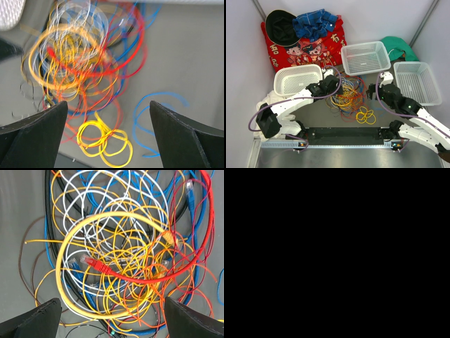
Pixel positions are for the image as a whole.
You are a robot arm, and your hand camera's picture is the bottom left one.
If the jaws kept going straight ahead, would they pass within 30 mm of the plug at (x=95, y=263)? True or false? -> false
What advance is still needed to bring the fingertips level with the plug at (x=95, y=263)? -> 9 cm more.
